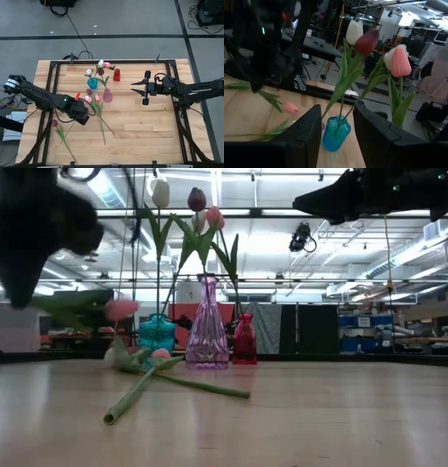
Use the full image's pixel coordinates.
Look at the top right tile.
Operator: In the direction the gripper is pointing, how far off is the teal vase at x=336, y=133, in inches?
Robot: 9.3 in.
